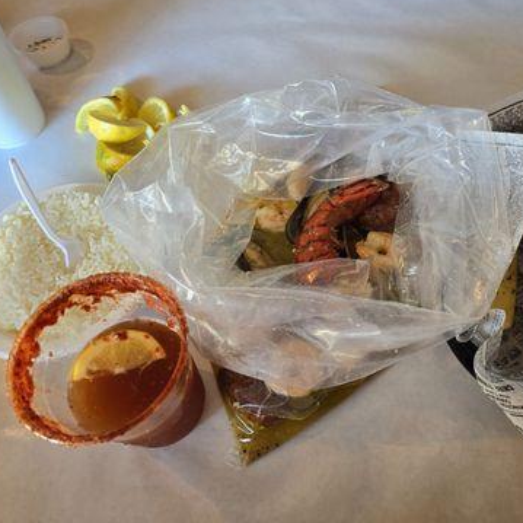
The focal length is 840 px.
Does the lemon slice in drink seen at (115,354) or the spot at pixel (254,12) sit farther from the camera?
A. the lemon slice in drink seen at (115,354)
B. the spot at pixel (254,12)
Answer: B
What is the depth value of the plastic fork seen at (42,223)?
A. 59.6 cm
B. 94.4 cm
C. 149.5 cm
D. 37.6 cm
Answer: A
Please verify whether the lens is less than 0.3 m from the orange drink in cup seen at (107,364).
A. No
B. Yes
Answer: A
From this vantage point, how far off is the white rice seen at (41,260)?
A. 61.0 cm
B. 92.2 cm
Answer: A
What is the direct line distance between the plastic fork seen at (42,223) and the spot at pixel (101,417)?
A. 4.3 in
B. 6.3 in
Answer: B
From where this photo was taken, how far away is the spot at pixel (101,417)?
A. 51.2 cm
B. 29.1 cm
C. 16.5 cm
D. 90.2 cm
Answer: A
